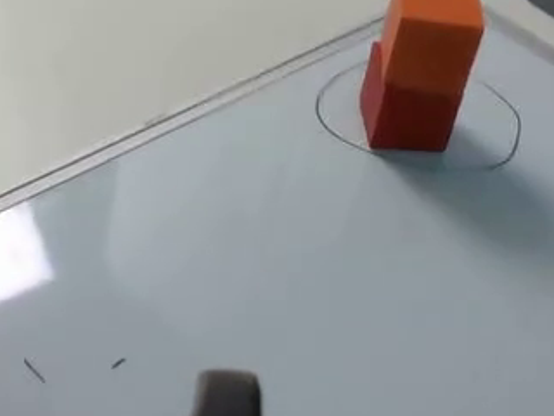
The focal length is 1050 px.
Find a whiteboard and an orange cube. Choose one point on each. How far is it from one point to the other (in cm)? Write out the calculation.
Whiteboard: pixel (482, 331), depth ≈ 57.3 cm
Orange cube: pixel (437, 16), depth ≈ 61.1 cm
Offset in the image plane ≈ 17.7 cm
Depth offset = 61.1 − 57.3 = 3.8 cm
Distance = √(offset in the image plane² + depth offset²) = √(17.7² + 3.8²) = 18.1 cm
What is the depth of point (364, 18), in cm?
80.2
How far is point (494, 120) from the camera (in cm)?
71.1
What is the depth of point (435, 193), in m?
0.65
